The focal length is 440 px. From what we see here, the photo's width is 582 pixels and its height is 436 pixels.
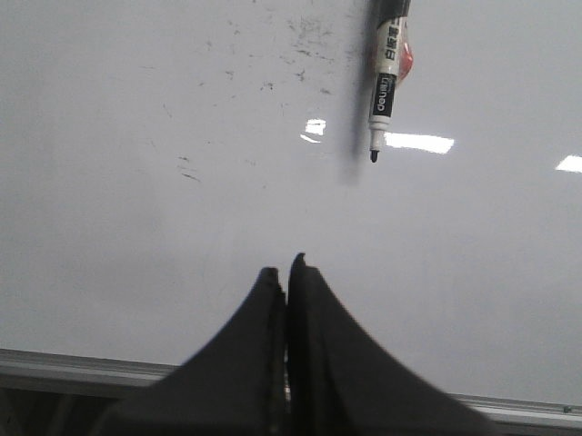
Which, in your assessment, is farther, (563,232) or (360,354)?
(563,232)

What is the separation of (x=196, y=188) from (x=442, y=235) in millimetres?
185

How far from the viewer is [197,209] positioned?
0.322 meters

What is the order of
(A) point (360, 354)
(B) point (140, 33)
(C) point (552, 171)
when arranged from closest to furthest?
1. (A) point (360, 354)
2. (B) point (140, 33)
3. (C) point (552, 171)

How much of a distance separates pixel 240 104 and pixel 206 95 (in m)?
0.024

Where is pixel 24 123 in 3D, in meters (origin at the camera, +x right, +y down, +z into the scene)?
(-0.183, -0.051, 0.308)

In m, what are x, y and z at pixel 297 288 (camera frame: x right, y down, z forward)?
(0.002, 0.023, 0.115)

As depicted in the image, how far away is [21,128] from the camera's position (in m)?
0.308

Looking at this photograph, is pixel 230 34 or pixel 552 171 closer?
pixel 230 34

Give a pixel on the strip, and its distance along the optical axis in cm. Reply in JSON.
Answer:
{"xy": [55, 368], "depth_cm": 32.9}

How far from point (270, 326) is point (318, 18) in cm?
26.8

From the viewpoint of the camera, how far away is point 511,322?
0.347 metres

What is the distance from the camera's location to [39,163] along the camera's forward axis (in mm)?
312

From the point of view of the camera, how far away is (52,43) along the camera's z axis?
0.995 ft

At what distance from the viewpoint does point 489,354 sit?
35.0 centimetres

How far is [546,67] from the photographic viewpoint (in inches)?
12.85

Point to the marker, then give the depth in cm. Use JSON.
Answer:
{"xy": [386, 77], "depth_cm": 29.1}

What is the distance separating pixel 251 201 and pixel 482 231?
17.5 cm

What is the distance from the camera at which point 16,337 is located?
32.6 cm
